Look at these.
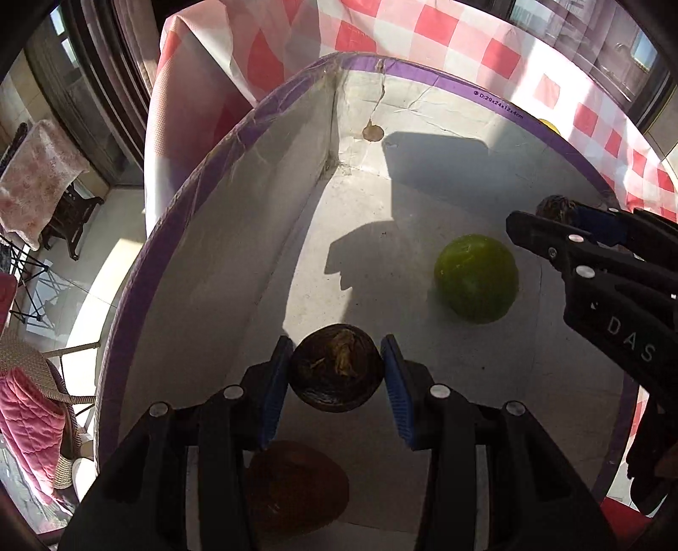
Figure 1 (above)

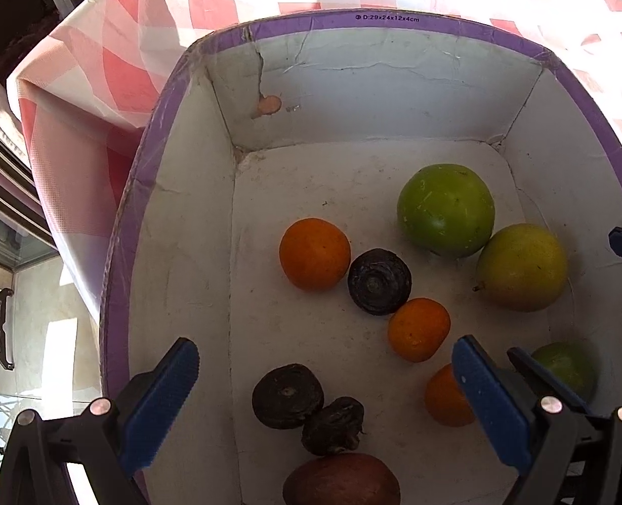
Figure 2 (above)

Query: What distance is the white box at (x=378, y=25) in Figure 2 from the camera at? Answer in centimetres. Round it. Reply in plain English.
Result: Along the camera's viewing axis, the white box at (x=378, y=25) in Figure 2 is 15 centimeters out.
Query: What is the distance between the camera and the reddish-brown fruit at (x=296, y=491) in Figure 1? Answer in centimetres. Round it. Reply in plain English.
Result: The camera sees the reddish-brown fruit at (x=296, y=491) in Figure 1 at a depth of 10 centimeters.
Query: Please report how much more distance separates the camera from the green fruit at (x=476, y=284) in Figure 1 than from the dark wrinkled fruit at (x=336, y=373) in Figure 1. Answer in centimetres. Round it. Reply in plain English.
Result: The green fruit at (x=476, y=284) in Figure 1 sits deeper in the scene than the dark wrinkled fruit at (x=336, y=373) in Figure 1, by 5 centimeters.
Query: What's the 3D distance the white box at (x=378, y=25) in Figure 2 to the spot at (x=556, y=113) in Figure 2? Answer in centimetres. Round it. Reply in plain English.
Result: The distance from the white box at (x=378, y=25) in Figure 2 to the spot at (x=556, y=113) in Figure 2 is 14 centimeters.
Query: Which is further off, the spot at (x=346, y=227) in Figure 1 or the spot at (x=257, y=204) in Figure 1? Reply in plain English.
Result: Seen from the camera, of the spot at (x=346, y=227) in Figure 1 and the spot at (x=257, y=204) in Figure 1 the further one is the spot at (x=346, y=227) in Figure 1.
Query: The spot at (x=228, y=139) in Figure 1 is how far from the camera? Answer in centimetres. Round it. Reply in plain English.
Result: Judging by eye, the spot at (x=228, y=139) in Figure 1 is 9 centimeters from the camera.
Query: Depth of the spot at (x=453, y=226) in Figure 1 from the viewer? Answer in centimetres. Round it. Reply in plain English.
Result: The spot at (x=453, y=226) in Figure 1 is at a depth of 22 centimeters.
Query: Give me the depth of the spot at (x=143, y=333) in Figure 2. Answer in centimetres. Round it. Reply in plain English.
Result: In camera coordinates, the spot at (x=143, y=333) in Figure 2 has a depth of 11 centimeters.
